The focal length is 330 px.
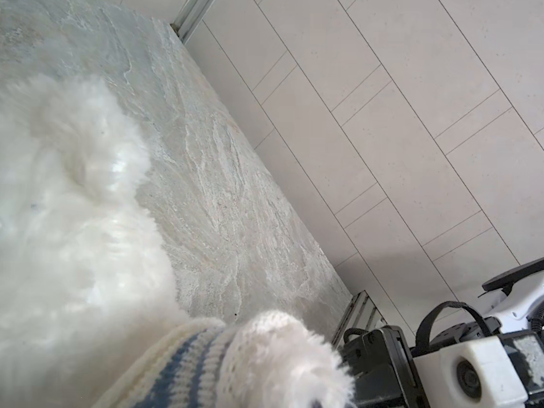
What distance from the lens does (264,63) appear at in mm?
762

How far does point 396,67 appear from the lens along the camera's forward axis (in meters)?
0.64

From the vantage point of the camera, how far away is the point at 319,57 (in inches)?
27.74

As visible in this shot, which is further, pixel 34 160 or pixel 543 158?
pixel 543 158

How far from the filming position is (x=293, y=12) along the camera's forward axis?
71.3 cm

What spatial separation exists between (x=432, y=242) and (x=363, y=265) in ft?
0.52

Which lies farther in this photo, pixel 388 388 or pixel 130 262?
pixel 388 388

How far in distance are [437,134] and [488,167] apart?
0.11m

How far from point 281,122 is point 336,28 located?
0.21 meters

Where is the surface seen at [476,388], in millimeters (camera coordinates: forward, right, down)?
(154, 106, 89)

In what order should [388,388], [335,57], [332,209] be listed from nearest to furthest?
[388,388], [335,57], [332,209]

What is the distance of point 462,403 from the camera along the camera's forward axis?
160 millimetres

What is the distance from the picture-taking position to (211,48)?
816 millimetres

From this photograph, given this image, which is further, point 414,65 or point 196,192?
point 414,65

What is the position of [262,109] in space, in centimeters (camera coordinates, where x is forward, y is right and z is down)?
(78.4, -2.0, -20.3)

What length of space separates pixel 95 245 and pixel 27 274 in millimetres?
18

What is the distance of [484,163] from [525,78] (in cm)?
14.4

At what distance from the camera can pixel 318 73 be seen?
71.1 cm

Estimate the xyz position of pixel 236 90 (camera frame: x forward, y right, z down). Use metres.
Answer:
(0.806, -0.083, -0.249)

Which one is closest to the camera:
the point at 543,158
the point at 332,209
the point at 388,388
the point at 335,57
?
the point at 388,388

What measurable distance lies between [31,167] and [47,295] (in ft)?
0.12

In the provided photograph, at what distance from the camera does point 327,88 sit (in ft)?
2.32

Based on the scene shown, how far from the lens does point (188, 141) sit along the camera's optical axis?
0.57 meters
